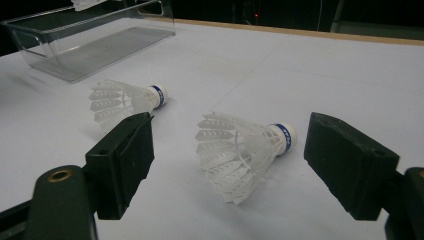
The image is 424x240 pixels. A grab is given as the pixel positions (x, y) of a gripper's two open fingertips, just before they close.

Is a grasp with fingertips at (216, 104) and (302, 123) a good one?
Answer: No

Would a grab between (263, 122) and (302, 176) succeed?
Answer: Yes

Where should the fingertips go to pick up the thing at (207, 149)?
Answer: [[196, 129], [289, 171]]

